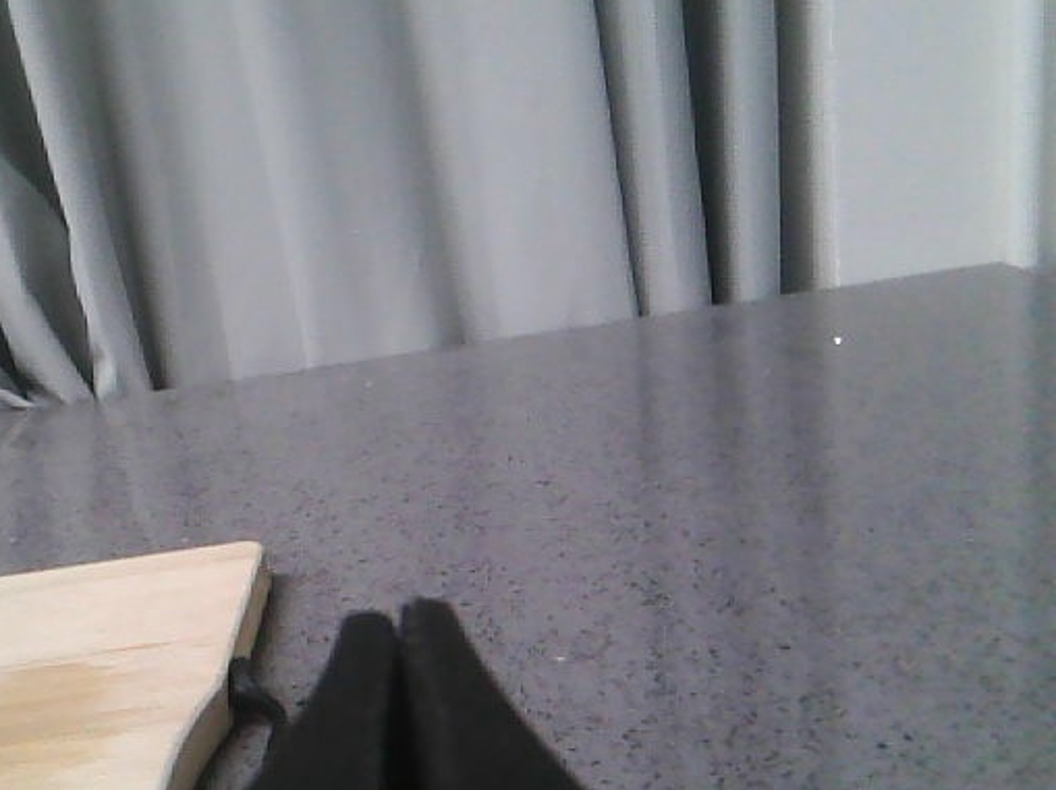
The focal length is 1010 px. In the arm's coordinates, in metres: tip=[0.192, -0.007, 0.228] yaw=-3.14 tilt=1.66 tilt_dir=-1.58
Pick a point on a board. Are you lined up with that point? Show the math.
Board: pixel (1, 741)
Going straight down, the gripper lands: below the picture
Offset right in the picture ≈ -0.132 m
Offset up in the picture ≈ 0.153 m
Picture right, in the arm's axes = (cos(yaw), sin(yaw)) = (cos(-3.14), sin(-3.14)) = (-1.000, -0.002)
Picture up, in the arm's axes = (-sin(yaw), cos(yaw)) = (0.002, -1.000)
Move = offset right × picture right + offset up × picture up = -0.132 × (-1.000, -0.002) + 0.153 × (0.002, -1.000) = (0.132, -0.153) m
New position = tip + move = (0.192, -0.007) + (0.132, -0.153) = (0.324, -0.160) m
Distance to move = √(0.132² + (-0.153)²) = 0.202 m
Lined up (within 0.02 m)? 0.202 ≥ 0.02, so no
